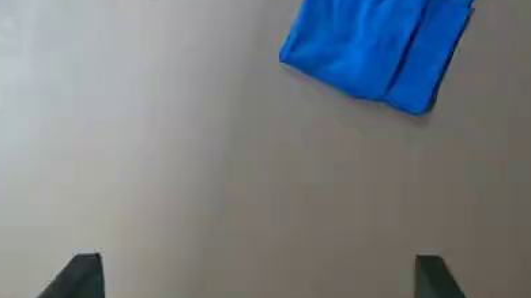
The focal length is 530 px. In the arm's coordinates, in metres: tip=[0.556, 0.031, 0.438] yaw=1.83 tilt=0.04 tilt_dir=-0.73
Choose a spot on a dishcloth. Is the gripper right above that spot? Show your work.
Dishcloth: pixel (379, 26)
Spot straight below the gripper: (298, 71)
Offset right in the image ≈ 0.087 m
Offset up in the image ≈ 0.049 m
Image right, in the arm's axes = (cos(yaw), sin(yaw)) = (cos(1.83), sin(1.83)) = (-0.256, 0.967)
Image up, in the arm's axes = (-sin(yaw), cos(yaw)) = (-0.967, -0.256)
Move = offset right × image right + offset up × image up = 0.087 × (-0.256, 0.967) + 0.049 × (-0.967, -0.256) = (-0.070, 0.072) m
Goal = tip + move = (0.556, 0.031) + (-0.070, 0.072) = (0.486, 0.103) m
Length of the move = √((-0.070)² + 0.072²) = 0.100 m
Lined up (within 0.02 m)? 0.100 ≥ 0.02, so no
